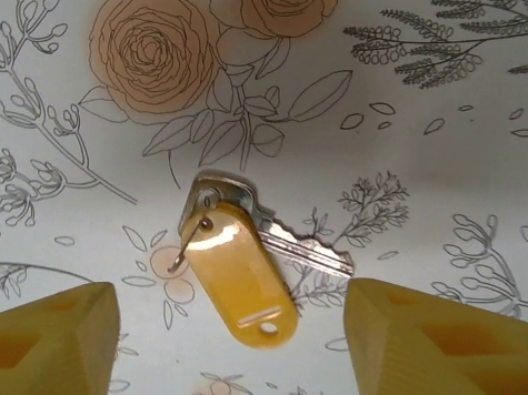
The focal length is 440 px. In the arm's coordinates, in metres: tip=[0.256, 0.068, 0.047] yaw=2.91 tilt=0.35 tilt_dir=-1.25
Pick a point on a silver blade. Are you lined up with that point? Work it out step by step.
Silver blade: pixel (310, 254)
Where the gripper would land: (251, 241)
Gap right in the image ≈ 0.017 m
Gap up in the image ≈ -0.004 m
Image right, in the arm's axes = (cos(yaw), sin(yaw)) = (cos(2.91), sin(2.91)) = (-0.973, 0.230)
Image up, in the arm's axes = (-sin(yaw), cos(yaw)) = (-0.230, -0.973)
Move = gap right × image right + gap up × image up = 0.017 × (-0.973, 0.230) + (-0.004) × (-0.230, -0.973) = (-0.016, 0.008) m
Goal = tip + move = (0.256, 0.068) + (-0.016, 0.008) = (0.240, 0.076) m
Length of the move = √((-0.016)² + 0.008²) = 0.018 m
Lined up (within 0.02 m)? 0.018 < 0.02, so yes
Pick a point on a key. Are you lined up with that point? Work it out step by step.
Key: pixel (241, 283)
Where the gripper would land: (251, 241)
Gap right in the image ≈ -0.003 m
Gap up in the image ≈ -0.013 m
Image right, in the arm's axes = (cos(yaw), sin(yaw)) = (cos(2.91), sin(2.91)) = (-0.973, 0.230)
Image up, in the arm's axes = (-sin(yaw), cos(yaw)) = (-0.230, -0.973)
Move = gap right × image right + gap up × image up = -0.003 × (-0.973, 0.230) + (-0.013) × (-0.230, -0.973) = (0.006, 0.012) m
Goal = tip + move = (0.256, 0.068) + (0.006, 0.012) = (0.262, 0.080) m
Length of the move = √(0.006² + 0.012²) = 0.013 m
Lined up (within 0.02 m)? 0.013 < 0.02, so yes
